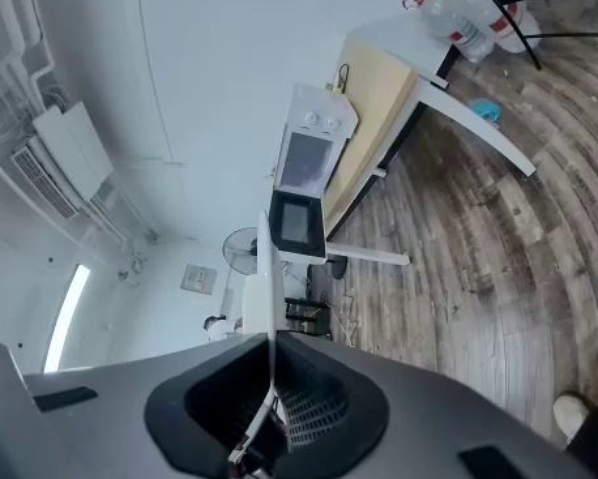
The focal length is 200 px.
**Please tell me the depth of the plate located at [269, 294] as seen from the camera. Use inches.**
around 4.3 inches

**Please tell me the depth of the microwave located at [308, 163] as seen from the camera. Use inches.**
around 32.9 inches

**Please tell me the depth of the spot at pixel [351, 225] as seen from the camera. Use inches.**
around 87.1 inches

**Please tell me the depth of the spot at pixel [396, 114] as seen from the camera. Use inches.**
around 17.3 inches

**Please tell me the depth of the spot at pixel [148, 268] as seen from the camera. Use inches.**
around 113.7 inches

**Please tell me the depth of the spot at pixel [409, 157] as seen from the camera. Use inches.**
around 54.3 inches

